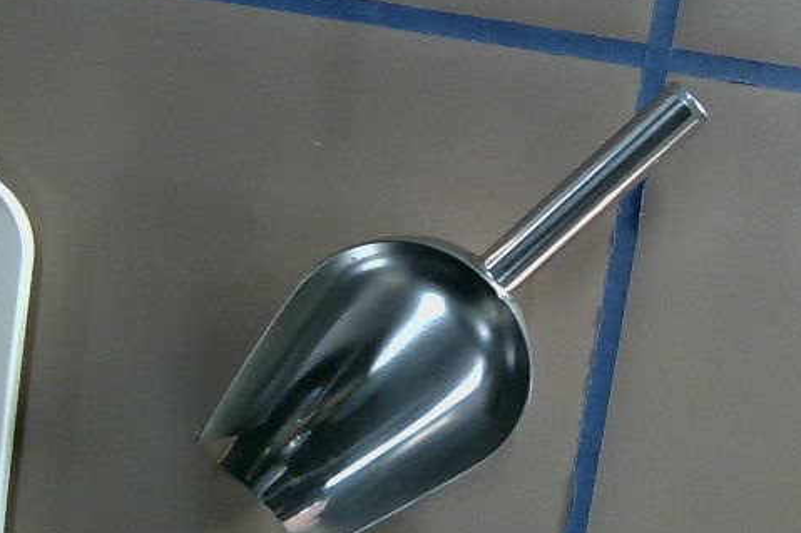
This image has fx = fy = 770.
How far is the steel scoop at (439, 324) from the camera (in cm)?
30.6
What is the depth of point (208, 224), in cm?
32.6
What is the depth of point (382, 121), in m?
0.322
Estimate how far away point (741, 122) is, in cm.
32.2
